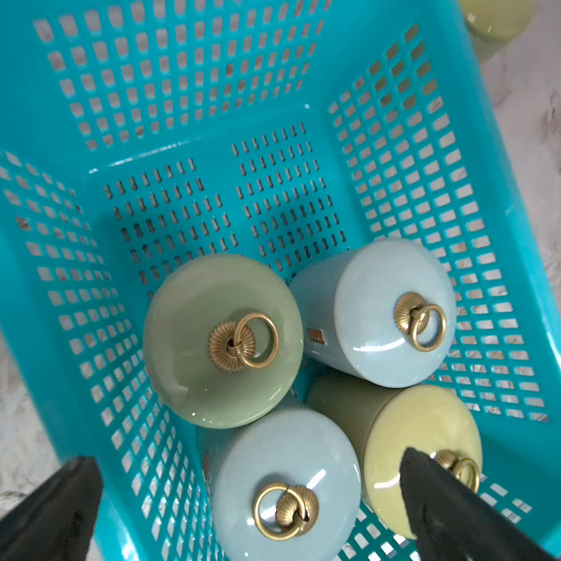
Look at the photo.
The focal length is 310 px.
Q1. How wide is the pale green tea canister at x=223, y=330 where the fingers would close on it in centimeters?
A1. 7.5 cm

